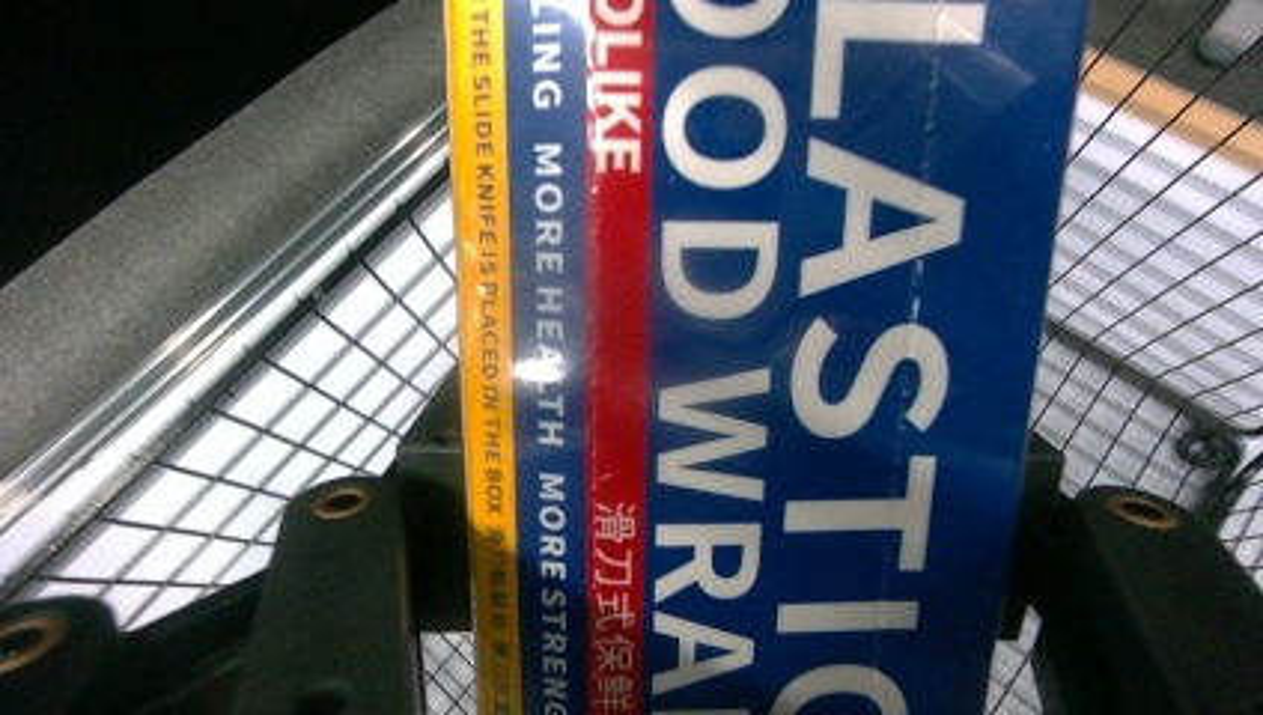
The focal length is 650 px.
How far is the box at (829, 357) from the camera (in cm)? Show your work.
Actual span ~ 4.6 cm
Opposite edges: (463, 357), (1035, 357)
Apparent span = 1035 - 463 = 572 px
Distance from the camera = focal length * actual span / apparent span = 650 * 4.6 / 572 = 5.2 cm
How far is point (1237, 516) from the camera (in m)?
0.230
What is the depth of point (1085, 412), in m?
0.246
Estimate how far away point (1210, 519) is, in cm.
22.8
